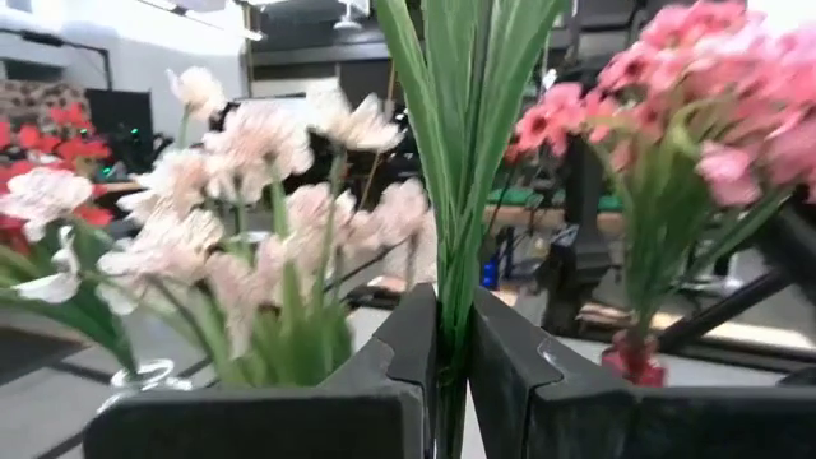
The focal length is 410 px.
* **the pink flower at [723, 166] estimated length:** 1.2 inches
* **more distant of the red vase at [627, 356] / the pink flower at [723, 166]:** the red vase
